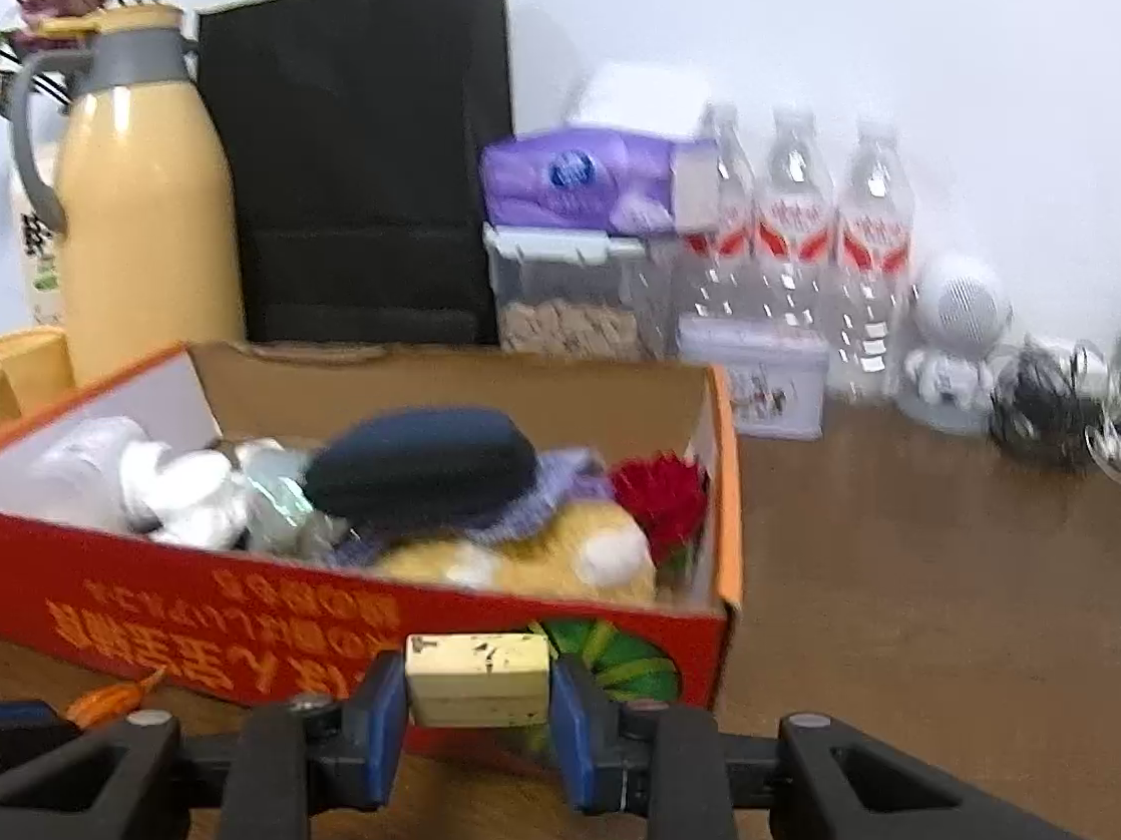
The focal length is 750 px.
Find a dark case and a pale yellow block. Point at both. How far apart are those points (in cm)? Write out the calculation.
Dark case: at (423, 460), depth ≈ 21.9 cm
Pale yellow block: at (475, 679), depth ≈ 13.8 cm
Difference in the image plane ≈ 4.8 cm
Depth difference = 21.9 - 13.8 = 8.1 cm
Total distance = √(difference in the image plane² + depth difference²) = √(4.8² + 8.1²) = 9.4 cm
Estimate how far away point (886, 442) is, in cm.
47.0
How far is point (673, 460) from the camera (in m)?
0.310
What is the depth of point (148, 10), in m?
0.401
